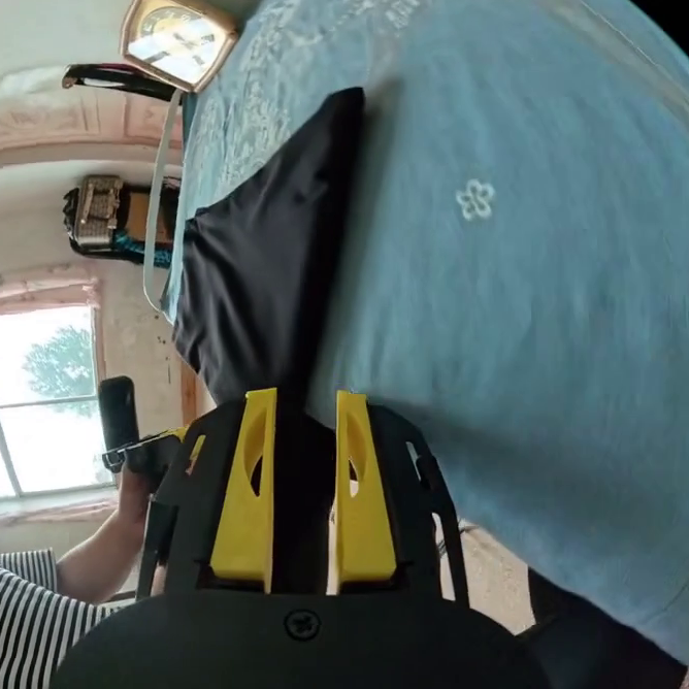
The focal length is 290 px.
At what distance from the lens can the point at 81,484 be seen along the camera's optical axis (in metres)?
2.811

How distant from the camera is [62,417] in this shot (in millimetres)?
2620

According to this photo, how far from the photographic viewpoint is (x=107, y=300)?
2699mm

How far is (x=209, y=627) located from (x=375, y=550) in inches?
1.63

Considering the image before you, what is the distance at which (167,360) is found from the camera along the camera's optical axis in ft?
10.907

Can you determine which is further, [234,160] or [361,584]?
[234,160]

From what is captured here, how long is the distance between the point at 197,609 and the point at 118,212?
302.2cm

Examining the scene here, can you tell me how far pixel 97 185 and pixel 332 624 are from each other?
9.888 ft

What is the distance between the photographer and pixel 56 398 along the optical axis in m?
2.546

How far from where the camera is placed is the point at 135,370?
10.065ft

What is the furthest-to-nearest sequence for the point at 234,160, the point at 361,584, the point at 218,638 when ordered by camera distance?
the point at 234,160 > the point at 361,584 > the point at 218,638

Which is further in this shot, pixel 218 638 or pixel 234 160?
pixel 234 160

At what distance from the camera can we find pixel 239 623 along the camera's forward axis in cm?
3.3

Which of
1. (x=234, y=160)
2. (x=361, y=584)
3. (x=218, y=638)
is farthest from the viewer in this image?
(x=234, y=160)

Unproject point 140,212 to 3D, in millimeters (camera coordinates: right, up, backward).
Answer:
(-1762, 1292, -2123)

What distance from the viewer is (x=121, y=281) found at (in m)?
2.760

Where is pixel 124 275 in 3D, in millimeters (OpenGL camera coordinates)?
(-2506, 930, -2772)

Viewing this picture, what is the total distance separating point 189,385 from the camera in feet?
11.363

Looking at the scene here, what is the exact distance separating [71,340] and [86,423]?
119.0 cm

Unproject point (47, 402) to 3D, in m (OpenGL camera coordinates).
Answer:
(-3.854, -0.543, -2.468)

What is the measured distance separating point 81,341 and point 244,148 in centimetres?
374.7

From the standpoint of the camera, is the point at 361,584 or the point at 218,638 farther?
the point at 361,584
